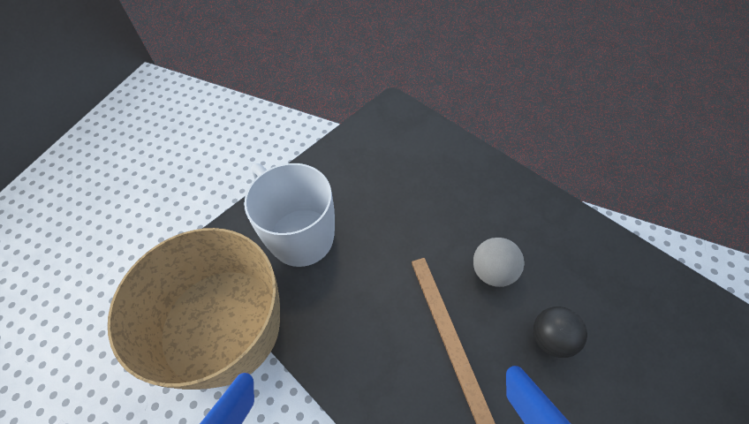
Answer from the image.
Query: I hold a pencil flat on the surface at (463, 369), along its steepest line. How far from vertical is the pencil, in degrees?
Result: approximately 90 deg
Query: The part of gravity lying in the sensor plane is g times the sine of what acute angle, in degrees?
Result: approximately 33 deg
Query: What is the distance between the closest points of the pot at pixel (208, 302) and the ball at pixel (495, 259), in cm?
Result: approximately 16.7 cm
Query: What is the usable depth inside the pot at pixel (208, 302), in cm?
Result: approximately 6.1 cm
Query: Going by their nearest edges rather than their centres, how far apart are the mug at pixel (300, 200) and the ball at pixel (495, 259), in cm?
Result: approximately 12.7 cm
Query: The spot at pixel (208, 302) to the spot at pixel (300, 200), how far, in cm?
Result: approximately 12.4 cm
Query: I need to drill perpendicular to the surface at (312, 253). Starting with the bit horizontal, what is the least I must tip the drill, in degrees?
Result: approximately 6 deg
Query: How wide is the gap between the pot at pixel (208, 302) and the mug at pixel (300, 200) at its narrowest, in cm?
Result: approximately 1.0 cm
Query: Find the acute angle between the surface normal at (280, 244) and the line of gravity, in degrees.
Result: approximately 89 deg
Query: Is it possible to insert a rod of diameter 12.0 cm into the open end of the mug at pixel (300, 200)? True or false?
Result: false
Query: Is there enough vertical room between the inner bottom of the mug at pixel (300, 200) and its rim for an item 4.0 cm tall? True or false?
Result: true
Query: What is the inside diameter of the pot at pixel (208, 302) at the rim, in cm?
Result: approximately 11.7 cm
